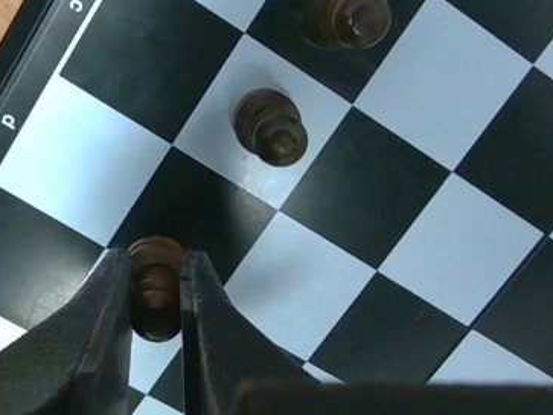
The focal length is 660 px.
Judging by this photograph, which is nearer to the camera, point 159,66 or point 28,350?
point 28,350

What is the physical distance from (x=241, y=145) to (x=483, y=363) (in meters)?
0.093

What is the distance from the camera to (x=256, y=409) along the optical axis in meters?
0.034

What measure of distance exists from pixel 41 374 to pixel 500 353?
0.147 meters

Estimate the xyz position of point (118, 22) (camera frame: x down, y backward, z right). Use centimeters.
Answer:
(-4.3, -14.6, -3.6)

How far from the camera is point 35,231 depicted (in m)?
0.159

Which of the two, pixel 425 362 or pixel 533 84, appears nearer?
pixel 533 84

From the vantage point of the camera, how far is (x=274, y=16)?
15.1 centimetres

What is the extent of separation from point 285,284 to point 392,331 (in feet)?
0.108

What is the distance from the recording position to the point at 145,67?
15.0 cm

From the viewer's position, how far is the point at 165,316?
130 mm

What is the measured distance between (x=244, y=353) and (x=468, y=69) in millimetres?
105

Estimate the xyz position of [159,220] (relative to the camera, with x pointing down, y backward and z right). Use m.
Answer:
(0.003, -0.163, -0.030)

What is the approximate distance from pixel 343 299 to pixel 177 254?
5.2 centimetres

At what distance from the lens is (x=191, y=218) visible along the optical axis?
0.538ft

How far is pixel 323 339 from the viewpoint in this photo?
0.595 ft

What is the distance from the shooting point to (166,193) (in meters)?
0.161

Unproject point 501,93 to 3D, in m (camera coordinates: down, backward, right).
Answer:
(-0.028, -0.167, 0.054)

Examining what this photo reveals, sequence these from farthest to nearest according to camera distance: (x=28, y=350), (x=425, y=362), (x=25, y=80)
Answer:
(x=425, y=362)
(x=25, y=80)
(x=28, y=350)

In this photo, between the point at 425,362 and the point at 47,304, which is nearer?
the point at 47,304

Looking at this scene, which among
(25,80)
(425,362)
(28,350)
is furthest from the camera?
(425,362)

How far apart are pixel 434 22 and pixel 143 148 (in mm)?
75

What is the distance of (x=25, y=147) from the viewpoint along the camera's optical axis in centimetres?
15.1
